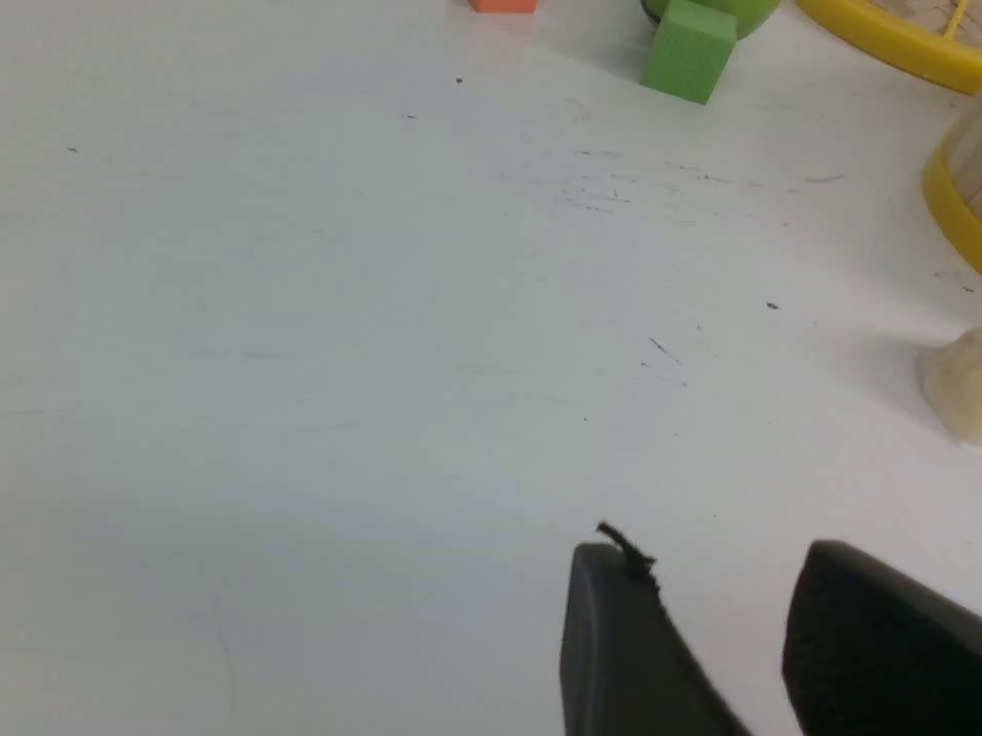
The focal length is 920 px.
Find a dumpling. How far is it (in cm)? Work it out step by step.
Location: (967, 382)
Opposite edges: (962, 334), (962, 442)
Apparent size = 442 - 334 = 108 px
True size ≈ 3.8 cm
Depth = focal length × true size / apparent size = 920 × 3.8 / 108 = 32.4 cm
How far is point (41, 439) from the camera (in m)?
0.245
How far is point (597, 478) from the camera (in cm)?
27.1
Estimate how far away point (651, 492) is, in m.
0.271
